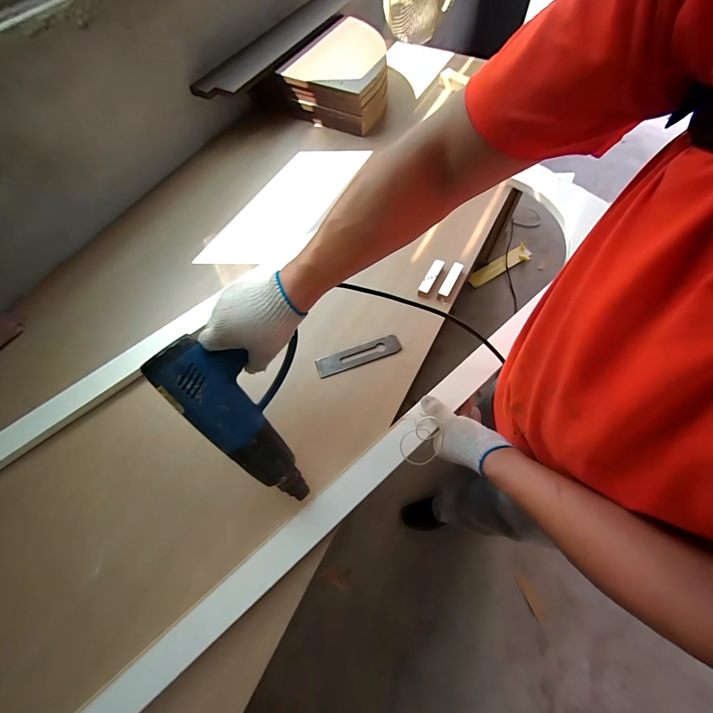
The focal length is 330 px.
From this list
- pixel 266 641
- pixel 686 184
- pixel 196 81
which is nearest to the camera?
pixel 686 184

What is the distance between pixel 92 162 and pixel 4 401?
20.89 inches

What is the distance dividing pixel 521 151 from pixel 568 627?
4.492ft

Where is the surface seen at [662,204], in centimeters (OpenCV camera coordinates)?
(19.8, -9.9, 21.5)

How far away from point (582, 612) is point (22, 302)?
1691 millimetres

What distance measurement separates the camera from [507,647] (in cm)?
102.6

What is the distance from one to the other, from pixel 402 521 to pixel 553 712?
0.62m

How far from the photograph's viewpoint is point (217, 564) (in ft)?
1.51

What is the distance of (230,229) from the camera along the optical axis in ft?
2.58

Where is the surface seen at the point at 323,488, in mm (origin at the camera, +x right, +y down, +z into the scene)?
(-49, 197, 497)

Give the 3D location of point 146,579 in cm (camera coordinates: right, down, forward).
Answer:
(-29.3, 31.1, 46.5)

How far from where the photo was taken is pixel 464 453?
470 millimetres

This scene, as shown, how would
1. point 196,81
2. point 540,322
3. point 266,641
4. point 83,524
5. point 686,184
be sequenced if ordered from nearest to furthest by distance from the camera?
point 686,184 → point 540,322 → point 266,641 → point 83,524 → point 196,81

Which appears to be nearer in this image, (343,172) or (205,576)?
(205,576)

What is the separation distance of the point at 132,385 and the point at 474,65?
1.37 meters

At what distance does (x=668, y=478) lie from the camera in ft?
0.84

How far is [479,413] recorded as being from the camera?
0.56 m

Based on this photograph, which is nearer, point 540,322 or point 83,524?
point 540,322

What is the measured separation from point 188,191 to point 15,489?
69.8cm

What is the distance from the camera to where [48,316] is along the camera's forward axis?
0.68 metres

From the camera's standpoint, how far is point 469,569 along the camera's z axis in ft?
3.63

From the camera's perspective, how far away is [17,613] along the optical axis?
460 millimetres

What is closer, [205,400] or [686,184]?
[686,184]
